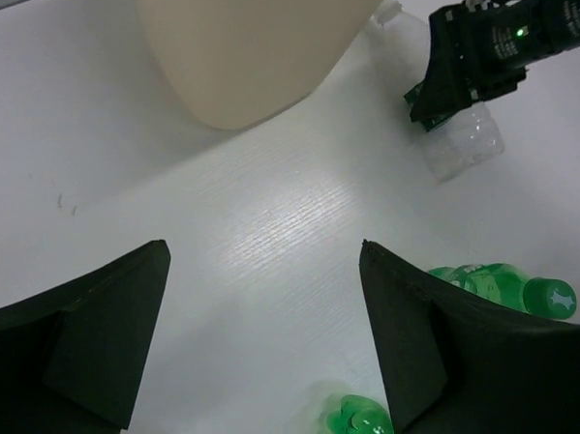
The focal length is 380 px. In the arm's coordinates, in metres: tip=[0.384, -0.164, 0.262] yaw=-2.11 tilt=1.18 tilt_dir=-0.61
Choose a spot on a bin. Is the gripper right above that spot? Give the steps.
Bin: pixel (256, 48)
Where the gripper would land: (228, 292)
Gap right in the image ≈ 0.005 m
Gap up in the image ≈ 0.152 m
Image right, in the arm's axes = (cos(yaw), sin(yaw)) = (cos(-2.11), sin(-2.11)) = (-0.513, -0.858)
Image up, in the arm's axes = (-sin(yaw), cos(yaw)) = (0.858, -0.513)
Move = gap right · image right + gap up · image up = 0.005 · (-0.513, -0.858) + 0.152 · (0.858, -0.513) = (0.128, -0.082) m
New position = tip + move = (0.384, -0.164) + (0.128, -0.082) = (0.512, -0.246) m
Length of the move = √(0.128² + (-0.082)²) = 0.152 m
Lined up (within 0.02 m)? 0.152 ≥ 0.02, so no
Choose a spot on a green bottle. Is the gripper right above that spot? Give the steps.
Green bottle: pixel (497, 283)
Where the gripper would land: (228, 292)
Gap right in the image ≈ 0.220 m
Gap up in the image ≈ 0.000 m
Image right, in the arm's axes = (cos(yaw), sin(yaw)) = (cos(-2.11), sin(-2.11)) = (-0.513, -0.858)
Image up, in the arm's axes = (-sin(yaw), cos(yaw)) = (0.858, -0.513)
Move = gap right · image right + gap up · image up = 0.220 · (-0.513, -0.858) + 0.000 · (0.858, -0.513) = (-0.113, -0.189) m
New position = tip + move = (0.384, -0.164) + (-0.113, -0.189) = (0.271, -0.353) m
Length of the move = √((-0.113)² + (-0.189)²) = 0.220 m
Lined up (within 0.02 m)? 0.220 ≥ 0.02, so no
